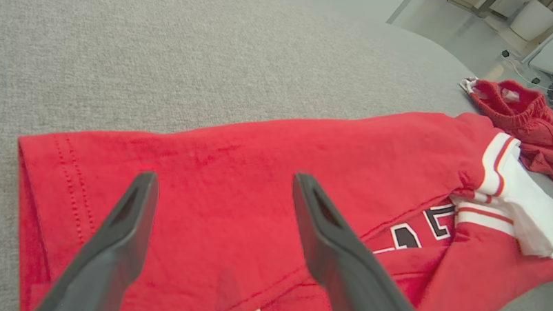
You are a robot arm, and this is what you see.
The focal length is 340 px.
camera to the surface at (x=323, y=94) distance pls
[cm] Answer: 27.8 cm.
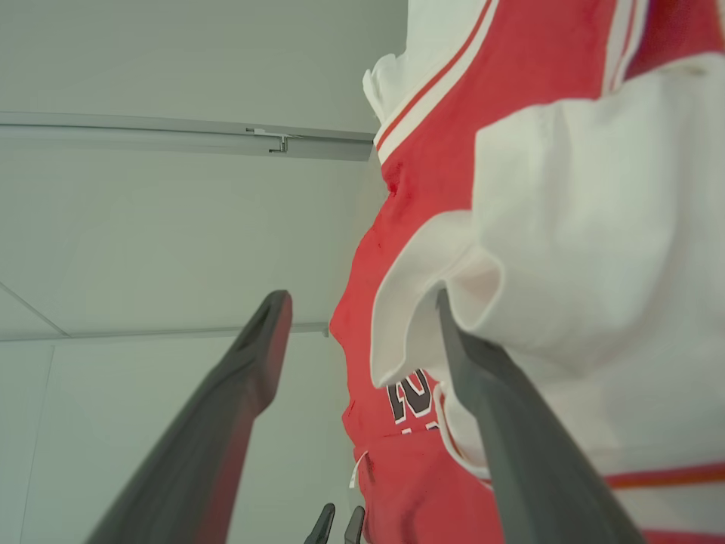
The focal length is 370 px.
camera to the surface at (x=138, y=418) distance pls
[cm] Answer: 119.0 cm.
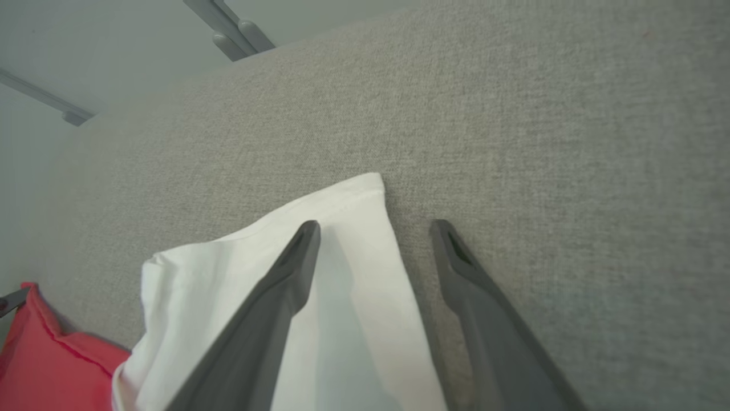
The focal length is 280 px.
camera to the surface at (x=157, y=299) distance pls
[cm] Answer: 11.5 cm.
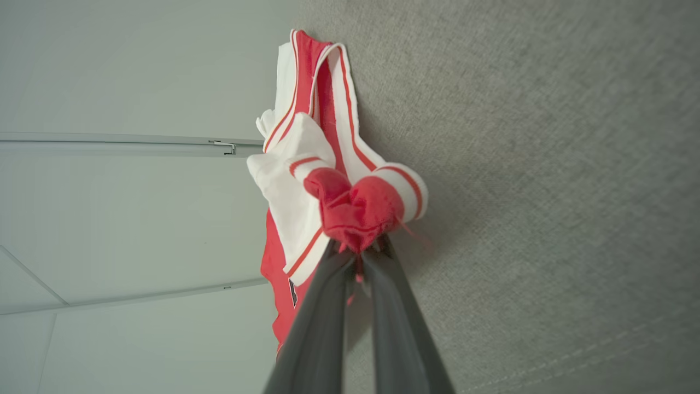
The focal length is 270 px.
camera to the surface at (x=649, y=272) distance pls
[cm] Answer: 7.5 cm.
